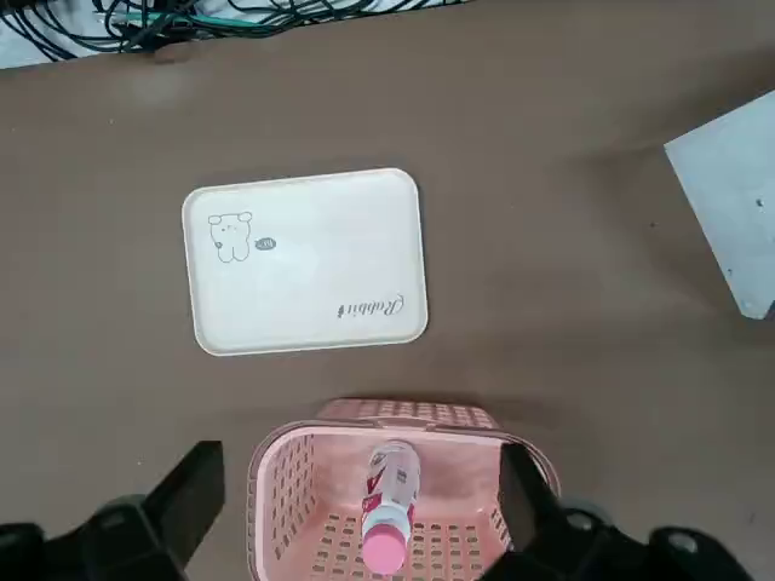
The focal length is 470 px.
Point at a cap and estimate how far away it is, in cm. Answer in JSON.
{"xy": [383, 541], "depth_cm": 41.9}
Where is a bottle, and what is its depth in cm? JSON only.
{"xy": [394, 465], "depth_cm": 53.5}
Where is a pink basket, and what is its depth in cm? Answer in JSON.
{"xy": [308, 469], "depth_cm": 59.7}
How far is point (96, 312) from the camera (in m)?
0.639
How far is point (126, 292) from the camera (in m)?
0.634
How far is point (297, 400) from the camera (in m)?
0.627
